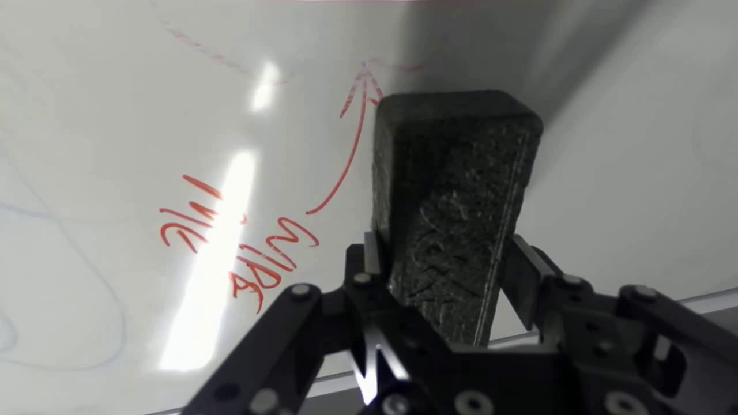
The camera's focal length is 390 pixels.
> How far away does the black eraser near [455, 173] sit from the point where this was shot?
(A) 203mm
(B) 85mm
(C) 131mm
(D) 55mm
C
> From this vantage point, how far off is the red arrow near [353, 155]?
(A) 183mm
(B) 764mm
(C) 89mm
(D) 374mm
A
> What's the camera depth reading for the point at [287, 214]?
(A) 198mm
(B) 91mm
A
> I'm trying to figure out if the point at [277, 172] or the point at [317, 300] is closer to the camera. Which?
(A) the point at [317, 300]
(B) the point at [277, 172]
A
